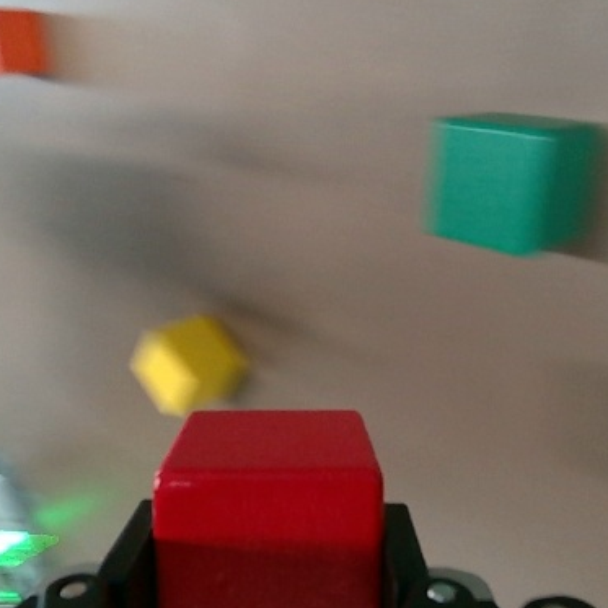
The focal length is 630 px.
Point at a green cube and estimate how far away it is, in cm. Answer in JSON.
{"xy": [514, 175], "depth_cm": 23.6}
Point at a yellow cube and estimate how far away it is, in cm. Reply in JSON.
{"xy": [188, 362], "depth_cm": 44.3}
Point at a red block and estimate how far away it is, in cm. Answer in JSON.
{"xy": [268, 496], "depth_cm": 13.6}
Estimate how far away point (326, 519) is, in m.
0.136
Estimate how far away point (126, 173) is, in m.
0.505
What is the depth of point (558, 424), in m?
0.308
